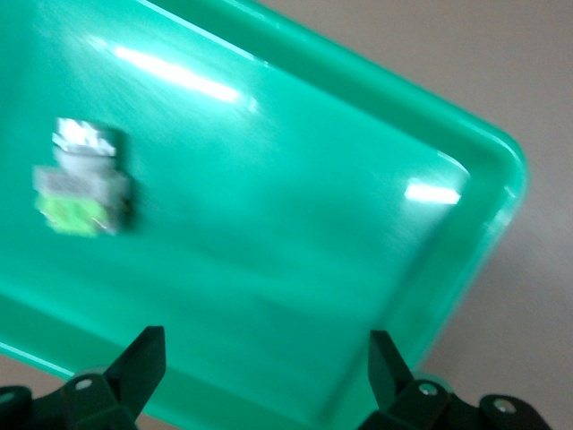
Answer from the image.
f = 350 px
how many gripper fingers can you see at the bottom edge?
two

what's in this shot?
A blurry small grey and lime-green part with a shiny top sits in a green tray on a greyish-brown surface, with two black gripper fingers at the bottom.

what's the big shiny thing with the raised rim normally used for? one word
holding

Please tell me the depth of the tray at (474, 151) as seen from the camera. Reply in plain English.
Estimated at 200 millimetres.

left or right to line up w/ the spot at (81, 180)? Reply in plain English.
Left, judging by the image.

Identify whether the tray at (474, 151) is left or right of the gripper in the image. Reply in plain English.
The tray at (474, 151)? right.

